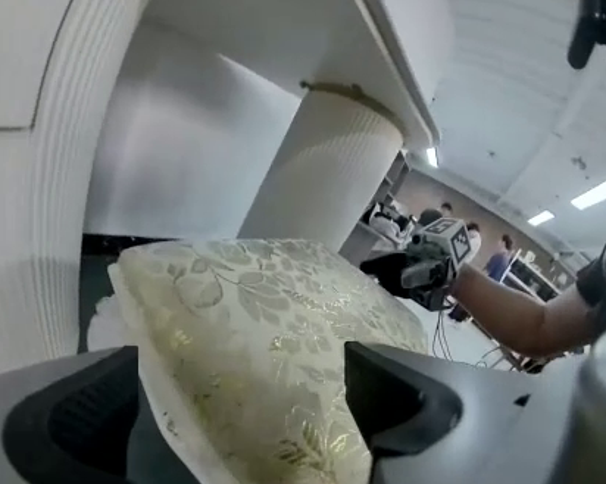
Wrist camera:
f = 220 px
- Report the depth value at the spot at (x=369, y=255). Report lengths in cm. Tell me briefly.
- Maybe 133 cm.
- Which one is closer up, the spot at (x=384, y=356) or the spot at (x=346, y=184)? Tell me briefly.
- Looks like the spot at (x=384, y=356).
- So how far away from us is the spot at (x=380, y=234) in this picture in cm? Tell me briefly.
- It's about 132 cm away.
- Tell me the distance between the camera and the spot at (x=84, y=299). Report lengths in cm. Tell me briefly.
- Its depth is about 39 cm.
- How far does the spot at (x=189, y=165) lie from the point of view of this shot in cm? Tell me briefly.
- 68 cm or so.
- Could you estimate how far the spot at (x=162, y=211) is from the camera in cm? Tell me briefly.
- The spot at (x=162, y=211) sits about 70 cm away.
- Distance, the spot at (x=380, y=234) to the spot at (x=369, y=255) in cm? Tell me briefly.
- ~13 cm
